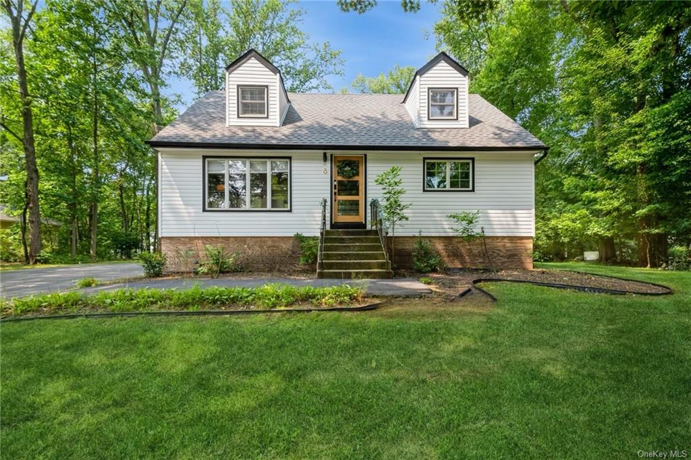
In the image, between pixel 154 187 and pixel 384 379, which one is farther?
pixel 154 187

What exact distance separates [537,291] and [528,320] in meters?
1.88

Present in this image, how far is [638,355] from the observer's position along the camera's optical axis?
122 inches

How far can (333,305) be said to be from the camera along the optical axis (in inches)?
187

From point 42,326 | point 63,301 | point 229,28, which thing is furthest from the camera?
point 229,28

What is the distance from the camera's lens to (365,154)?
9.55 meters

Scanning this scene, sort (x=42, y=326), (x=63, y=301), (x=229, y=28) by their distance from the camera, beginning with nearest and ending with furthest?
1. (x=42, y=326)
2. (x=63, y=301)
3. (x=229, y=28)

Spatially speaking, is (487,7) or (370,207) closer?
(487,7)

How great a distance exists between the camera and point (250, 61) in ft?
32.7

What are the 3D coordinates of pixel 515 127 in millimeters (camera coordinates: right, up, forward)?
(5809, 3499, 10141)

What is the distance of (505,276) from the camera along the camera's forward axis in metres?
7.79

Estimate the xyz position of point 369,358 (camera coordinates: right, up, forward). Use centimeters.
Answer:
(25, -135, 310)

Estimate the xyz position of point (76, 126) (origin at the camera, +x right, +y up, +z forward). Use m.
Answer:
(-13.21, 5.09, 14.55)

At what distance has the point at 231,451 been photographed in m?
1.89

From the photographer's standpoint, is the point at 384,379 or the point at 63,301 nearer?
the point at 384,379

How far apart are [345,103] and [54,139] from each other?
15.5m

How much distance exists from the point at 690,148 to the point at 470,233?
7.78m

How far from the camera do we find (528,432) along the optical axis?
2.03 metres

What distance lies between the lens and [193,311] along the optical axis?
4.48 metres

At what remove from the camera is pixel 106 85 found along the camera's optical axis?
13.3m

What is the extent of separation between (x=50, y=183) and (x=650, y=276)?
2487 centimetres

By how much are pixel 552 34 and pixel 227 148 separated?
1826 cm

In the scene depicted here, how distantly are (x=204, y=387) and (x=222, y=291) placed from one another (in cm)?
249
